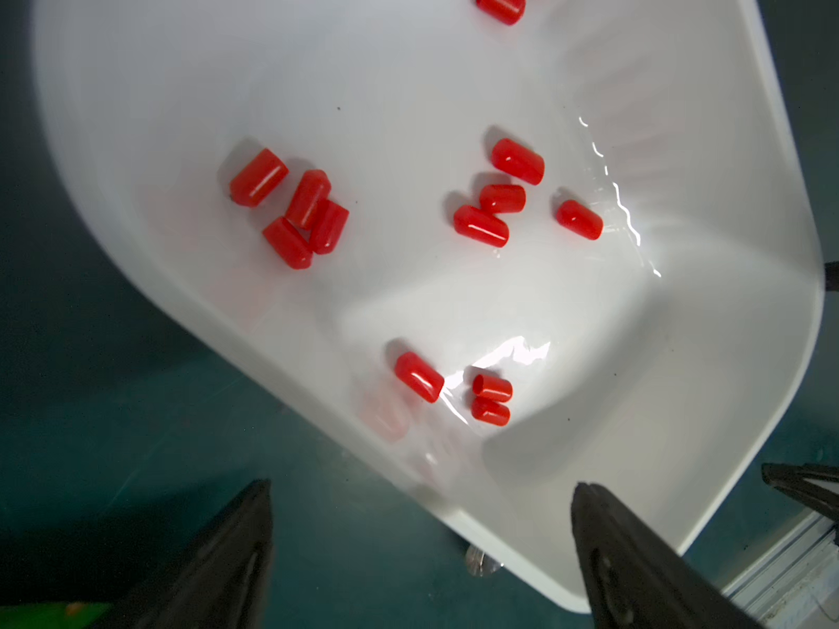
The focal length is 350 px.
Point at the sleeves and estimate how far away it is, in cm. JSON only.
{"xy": [305, 213], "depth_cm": 12.4}
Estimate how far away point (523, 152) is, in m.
0.151
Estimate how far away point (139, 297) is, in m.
0.117
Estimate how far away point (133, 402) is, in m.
0.122
